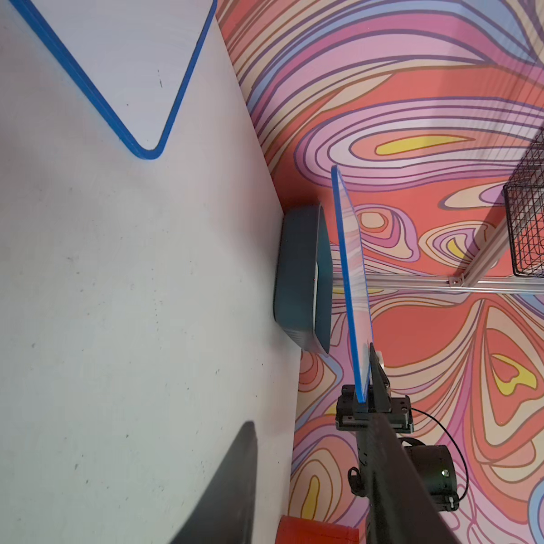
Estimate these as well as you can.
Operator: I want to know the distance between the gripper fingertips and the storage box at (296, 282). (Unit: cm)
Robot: 42.0 cm
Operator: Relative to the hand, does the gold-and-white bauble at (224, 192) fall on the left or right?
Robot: I can't tell, because I don't see any gold-and-white bauble.
